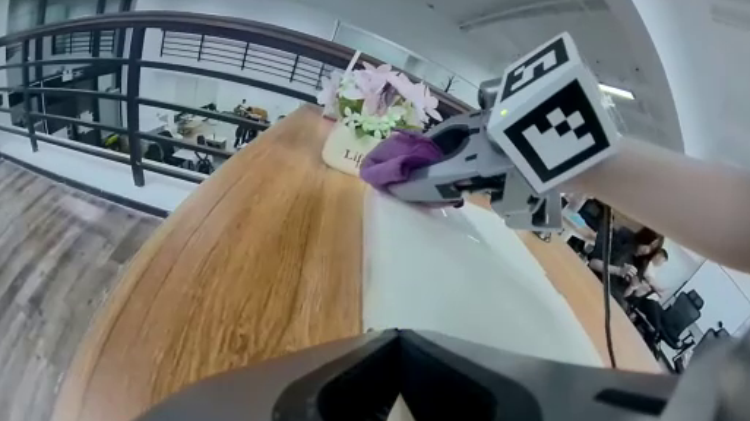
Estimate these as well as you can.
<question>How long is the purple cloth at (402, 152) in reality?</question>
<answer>8 centimeters.</answer>
